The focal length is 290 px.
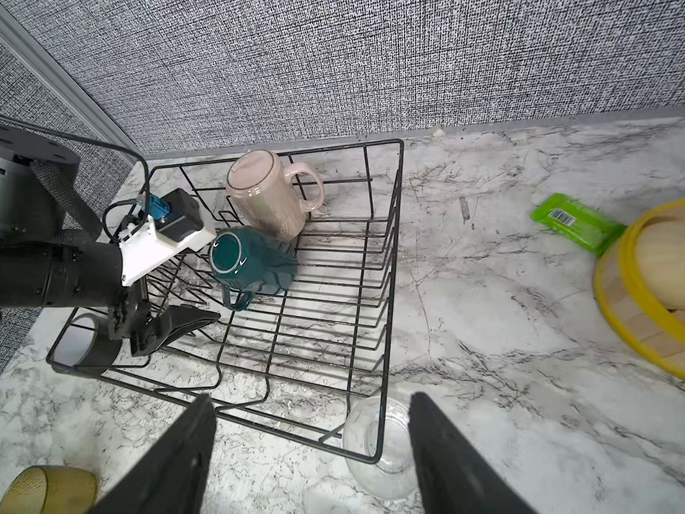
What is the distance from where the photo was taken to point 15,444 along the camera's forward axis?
42.7 centimetres

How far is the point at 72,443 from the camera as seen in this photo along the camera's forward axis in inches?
16.07

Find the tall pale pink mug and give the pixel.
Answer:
(265, 195)

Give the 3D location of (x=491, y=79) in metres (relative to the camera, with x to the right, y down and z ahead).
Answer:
(0.232, -0.262, 0.477)

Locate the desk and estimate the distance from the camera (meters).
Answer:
(510, 311), 0.374 meters

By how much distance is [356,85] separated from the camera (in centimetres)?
51.7

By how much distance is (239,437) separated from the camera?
1.208 ft

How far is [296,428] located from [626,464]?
32.0 cm

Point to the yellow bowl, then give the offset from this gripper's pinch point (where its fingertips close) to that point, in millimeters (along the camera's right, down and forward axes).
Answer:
(613, 321), offset (292, 14, 242)

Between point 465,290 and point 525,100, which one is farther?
point 525,100

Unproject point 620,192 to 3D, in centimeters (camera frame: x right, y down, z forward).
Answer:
(35.7, -7.8, 41.5)

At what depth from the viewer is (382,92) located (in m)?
0.521

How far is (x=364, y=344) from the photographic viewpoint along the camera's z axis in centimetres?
39.0

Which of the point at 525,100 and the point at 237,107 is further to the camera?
the point at 237,107

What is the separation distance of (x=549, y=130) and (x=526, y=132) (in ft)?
0.098

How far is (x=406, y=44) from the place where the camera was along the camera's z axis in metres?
0.454

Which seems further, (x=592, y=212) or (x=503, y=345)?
(x=592, y=212)

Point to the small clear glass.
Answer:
[398, 459]

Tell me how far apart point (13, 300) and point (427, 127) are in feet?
1.974

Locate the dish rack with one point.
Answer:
(394, 249)

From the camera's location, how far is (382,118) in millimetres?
559

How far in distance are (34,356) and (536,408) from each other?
83.1 cm
